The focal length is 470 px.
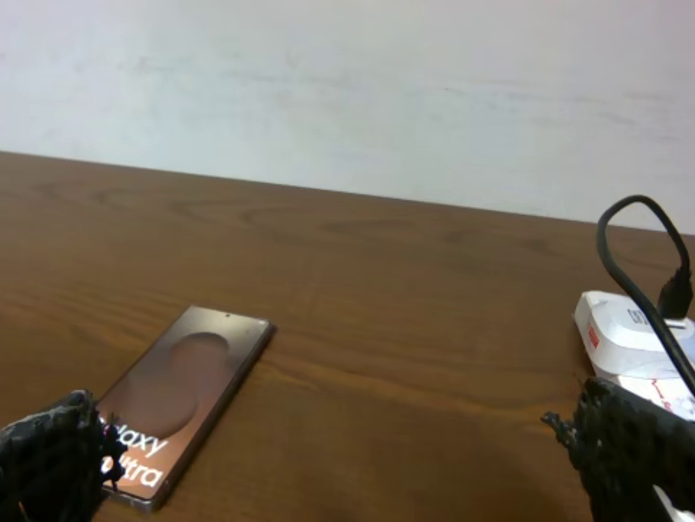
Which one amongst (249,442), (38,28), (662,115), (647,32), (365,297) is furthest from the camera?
(38,28)

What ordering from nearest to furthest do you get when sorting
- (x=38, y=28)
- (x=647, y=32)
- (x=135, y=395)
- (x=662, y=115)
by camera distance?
1. (x=135, y=395)
2. (x=647, y=32)
3. (x=662, y=115)
4. (x=38, y=28)

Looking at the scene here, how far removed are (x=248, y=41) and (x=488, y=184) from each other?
0.338 metres

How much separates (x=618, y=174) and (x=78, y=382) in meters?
0.583

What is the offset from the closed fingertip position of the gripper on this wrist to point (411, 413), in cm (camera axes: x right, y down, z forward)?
(4.6, 6.6, 21.6)

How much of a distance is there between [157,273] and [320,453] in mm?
252

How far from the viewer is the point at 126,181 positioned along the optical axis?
62.5cm

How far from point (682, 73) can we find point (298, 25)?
41.1 centimetres

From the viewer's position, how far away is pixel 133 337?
0.363 m

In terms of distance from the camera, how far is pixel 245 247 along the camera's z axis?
0.489 meters

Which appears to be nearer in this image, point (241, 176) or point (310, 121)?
point (310, 121)

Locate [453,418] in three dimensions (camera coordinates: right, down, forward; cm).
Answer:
(6.9, 10.3, 31.1)

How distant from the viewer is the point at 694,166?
1.751 ft

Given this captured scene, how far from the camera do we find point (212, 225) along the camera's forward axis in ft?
1.731

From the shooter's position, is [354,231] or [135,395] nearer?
[135,395]

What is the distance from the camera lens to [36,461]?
0.234ft

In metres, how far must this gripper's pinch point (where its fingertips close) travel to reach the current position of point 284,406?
0.229

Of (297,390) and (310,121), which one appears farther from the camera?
(310,121)

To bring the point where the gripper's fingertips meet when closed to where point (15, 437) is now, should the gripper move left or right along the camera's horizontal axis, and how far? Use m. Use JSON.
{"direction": "left", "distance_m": 0.047}

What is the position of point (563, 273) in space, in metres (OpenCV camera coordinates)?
(0.213, 0.012, 0.473)

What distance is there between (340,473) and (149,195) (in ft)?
1.507

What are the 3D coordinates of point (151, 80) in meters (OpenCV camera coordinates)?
(-0.256, -0.235, 0.598)

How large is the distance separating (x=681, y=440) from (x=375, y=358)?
0.959 ft

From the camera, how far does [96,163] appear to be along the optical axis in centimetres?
67.9

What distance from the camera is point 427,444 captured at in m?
0.292

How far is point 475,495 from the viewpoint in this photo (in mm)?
264

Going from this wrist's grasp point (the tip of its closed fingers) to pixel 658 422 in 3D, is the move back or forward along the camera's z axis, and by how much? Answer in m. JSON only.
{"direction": "back", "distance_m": 0.023}
